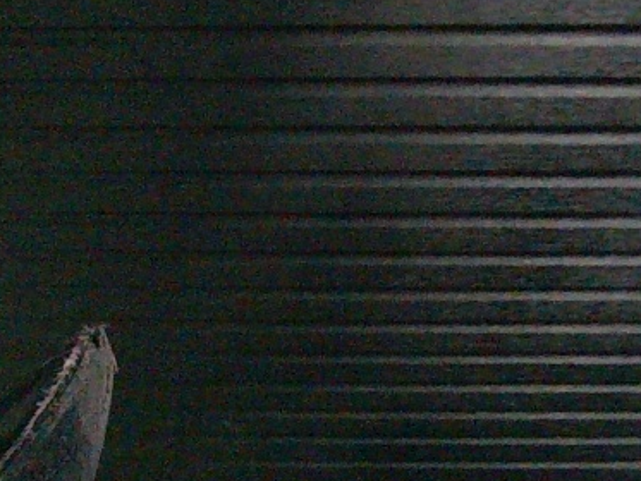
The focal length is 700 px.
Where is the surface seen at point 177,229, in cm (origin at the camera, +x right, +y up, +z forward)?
(-6.8, 0.6, 32.9)

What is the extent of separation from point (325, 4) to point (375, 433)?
25.3cm

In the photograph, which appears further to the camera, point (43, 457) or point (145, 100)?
point (145, 100)

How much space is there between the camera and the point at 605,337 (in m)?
0.36

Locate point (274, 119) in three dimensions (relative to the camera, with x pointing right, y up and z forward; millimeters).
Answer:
(-20, 53, 296)

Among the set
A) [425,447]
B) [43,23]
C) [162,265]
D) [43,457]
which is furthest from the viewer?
[425,447]

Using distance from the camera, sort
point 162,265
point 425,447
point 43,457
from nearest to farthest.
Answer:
point 43,457 < point 162,265 < point 425,447

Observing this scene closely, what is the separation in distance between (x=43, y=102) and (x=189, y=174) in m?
0.07

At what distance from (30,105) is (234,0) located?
10.3cm

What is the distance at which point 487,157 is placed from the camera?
304 millimetres

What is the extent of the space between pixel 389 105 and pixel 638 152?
0.11 meters

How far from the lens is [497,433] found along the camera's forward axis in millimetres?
407

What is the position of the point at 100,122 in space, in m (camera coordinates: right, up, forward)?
(-0.096, 0.052, 0.298)

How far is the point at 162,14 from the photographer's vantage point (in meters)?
0.27

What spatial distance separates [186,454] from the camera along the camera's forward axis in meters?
0.42

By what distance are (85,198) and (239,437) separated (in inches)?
6.85

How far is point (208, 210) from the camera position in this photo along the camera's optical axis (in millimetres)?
324

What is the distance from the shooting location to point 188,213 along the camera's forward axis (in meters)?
0.33

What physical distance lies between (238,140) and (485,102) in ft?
0.36

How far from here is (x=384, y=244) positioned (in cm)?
33.3

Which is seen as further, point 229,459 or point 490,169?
point 229,459

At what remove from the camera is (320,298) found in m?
0.35

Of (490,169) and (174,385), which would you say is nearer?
(490,169)
